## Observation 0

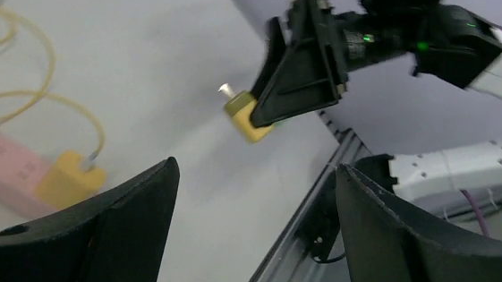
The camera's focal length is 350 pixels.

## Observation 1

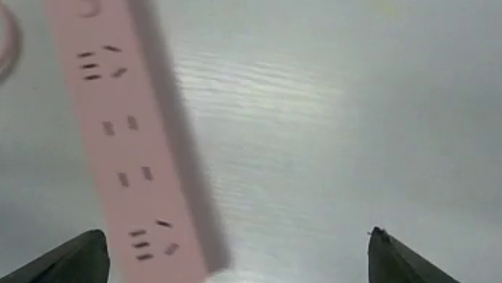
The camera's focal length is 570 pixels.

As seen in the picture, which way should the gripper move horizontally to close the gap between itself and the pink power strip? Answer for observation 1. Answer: left
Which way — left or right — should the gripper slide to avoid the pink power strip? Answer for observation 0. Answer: right
